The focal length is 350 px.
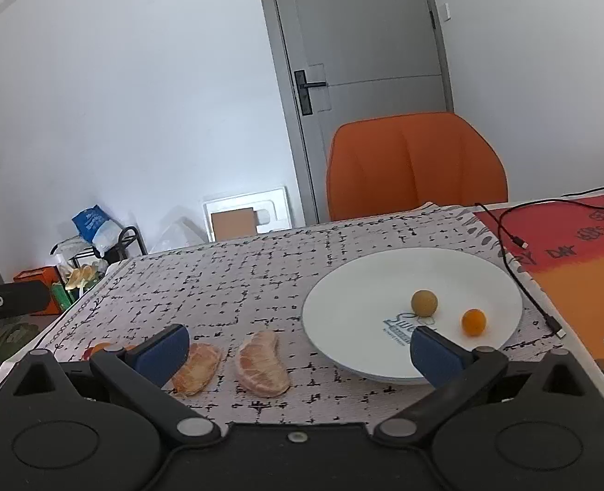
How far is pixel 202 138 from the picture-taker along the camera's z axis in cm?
175.7

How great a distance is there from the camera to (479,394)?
0.220 feet

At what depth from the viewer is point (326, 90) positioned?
1.636m

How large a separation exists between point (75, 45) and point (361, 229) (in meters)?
2.104

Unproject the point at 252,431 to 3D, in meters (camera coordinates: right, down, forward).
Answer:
(-0.009, 0.034, 0.056)

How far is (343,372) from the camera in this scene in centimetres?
28.7

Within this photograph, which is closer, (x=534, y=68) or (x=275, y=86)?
(x=534, y=68)

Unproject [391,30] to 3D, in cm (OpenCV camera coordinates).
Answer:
(46.6, -110.8, 149.3)

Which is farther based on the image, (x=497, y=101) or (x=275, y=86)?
(x=275, y=86)

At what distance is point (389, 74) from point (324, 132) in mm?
469

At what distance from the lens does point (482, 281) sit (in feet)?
1.051

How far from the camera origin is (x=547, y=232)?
444 mm

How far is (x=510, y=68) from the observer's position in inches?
38.30

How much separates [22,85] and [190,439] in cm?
264.1

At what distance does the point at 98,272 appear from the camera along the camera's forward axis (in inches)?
71.43

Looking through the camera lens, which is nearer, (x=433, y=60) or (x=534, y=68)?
(x=534, y=68)

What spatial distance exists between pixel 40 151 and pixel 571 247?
8.565 feet
